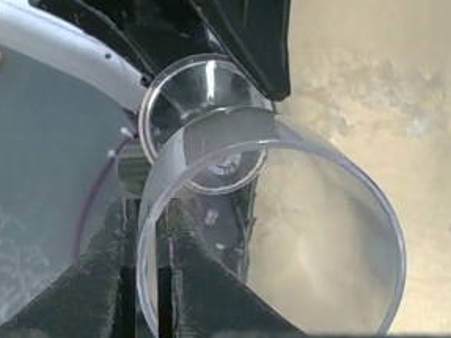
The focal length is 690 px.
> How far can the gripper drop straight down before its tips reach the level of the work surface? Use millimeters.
~439 mm
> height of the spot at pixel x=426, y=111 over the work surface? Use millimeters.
~0 mm
